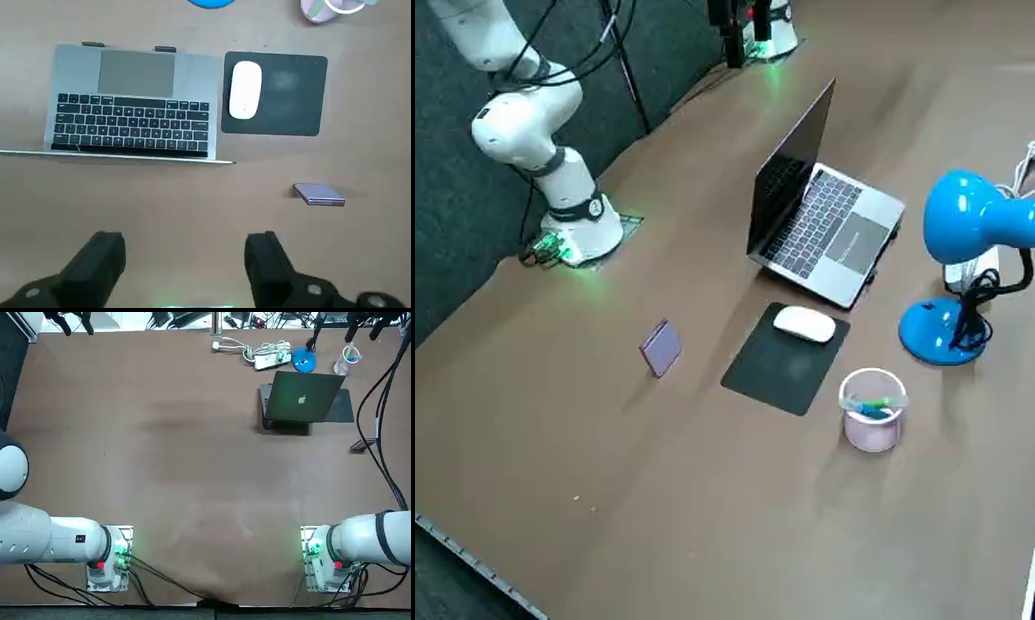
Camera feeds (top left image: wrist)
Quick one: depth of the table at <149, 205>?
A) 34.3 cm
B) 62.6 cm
B

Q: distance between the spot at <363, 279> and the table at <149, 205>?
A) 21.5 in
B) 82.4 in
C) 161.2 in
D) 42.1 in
A

